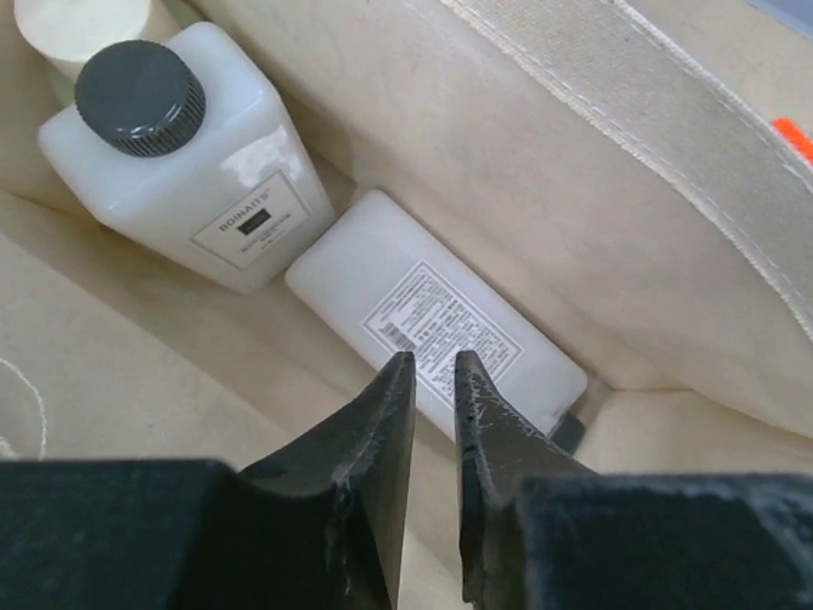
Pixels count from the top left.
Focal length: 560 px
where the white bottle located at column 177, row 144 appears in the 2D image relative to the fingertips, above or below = above
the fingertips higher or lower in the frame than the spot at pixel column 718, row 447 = higher
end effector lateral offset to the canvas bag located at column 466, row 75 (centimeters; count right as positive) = 0.9
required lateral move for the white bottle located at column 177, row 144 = left
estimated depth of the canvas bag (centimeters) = 15.3
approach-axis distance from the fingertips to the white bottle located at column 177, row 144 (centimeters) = 7.3
